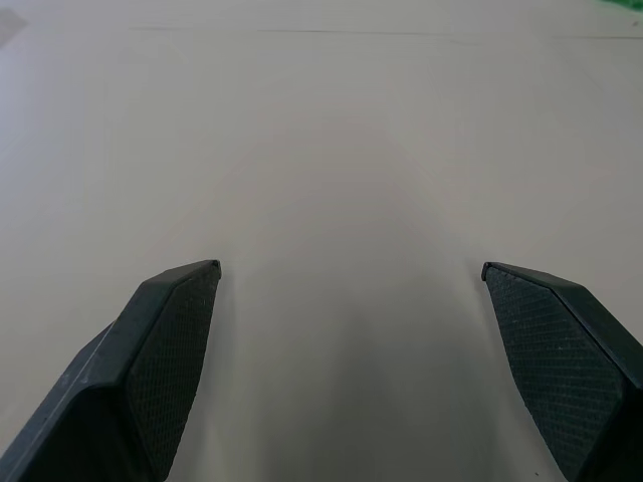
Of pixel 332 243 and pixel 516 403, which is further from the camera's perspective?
pixel 332 243

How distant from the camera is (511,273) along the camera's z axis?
0.297 feet

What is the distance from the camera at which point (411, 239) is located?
12.3 cm

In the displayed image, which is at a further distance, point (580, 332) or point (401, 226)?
point (401, 226)

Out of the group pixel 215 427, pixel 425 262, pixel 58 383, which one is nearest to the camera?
pixel 58 383

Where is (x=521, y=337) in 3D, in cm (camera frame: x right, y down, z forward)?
(4.2, 2.0, 8.2)

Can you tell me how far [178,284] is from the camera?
74 millimetres

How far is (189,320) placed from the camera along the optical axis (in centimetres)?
7.8

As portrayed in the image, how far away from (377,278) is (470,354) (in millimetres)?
32

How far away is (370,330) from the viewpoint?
103 millimetres

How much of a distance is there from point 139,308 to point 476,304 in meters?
0.084

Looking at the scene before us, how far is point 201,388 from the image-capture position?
9.2cm

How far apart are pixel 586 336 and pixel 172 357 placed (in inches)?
2.75

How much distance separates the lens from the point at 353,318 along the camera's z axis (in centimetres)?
10.5

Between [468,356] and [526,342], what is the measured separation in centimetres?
2.2

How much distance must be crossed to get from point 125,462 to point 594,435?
72 millimetres

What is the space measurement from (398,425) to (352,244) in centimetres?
5.3

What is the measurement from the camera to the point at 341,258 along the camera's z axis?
0.388 ft

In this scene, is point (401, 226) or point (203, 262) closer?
point (203, 262)

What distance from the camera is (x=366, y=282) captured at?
112 millimetres

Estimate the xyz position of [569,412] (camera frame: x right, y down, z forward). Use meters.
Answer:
(0.042, 0.029, 0.066)

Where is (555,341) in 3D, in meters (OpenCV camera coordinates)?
(0.042, 0.018, 0.070)

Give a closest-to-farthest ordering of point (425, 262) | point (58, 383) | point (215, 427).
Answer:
point (58, 383) → point (215, 427) → point (425, 262)
